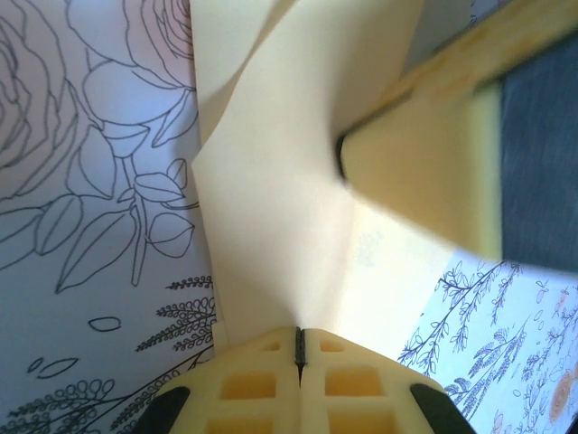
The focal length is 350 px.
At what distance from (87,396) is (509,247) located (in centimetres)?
8.6

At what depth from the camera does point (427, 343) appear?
0.445 feet

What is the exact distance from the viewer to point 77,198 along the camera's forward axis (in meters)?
0.060

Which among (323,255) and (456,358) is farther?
(456,358)

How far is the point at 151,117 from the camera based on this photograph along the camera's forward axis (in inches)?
2.56

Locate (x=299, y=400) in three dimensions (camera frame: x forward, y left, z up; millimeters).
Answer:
(60, -1, -31)

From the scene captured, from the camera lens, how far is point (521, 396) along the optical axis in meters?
0.209

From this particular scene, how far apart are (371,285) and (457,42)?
0.237ft

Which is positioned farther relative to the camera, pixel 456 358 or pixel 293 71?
pixel 456 358

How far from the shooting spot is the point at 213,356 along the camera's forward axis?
82 mm

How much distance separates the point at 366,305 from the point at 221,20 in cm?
8.6

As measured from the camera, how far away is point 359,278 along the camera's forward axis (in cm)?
10.6

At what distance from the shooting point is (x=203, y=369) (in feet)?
0.229

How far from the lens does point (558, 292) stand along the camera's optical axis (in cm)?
21.5

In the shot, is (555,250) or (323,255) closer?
(555,250)

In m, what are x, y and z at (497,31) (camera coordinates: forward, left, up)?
(0.075, -0.044, 0.040)

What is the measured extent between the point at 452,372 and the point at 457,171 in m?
0.124

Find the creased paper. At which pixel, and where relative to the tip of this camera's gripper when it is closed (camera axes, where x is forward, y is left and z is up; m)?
(271, 190), offset (-0.012, 0.007, 0.041)
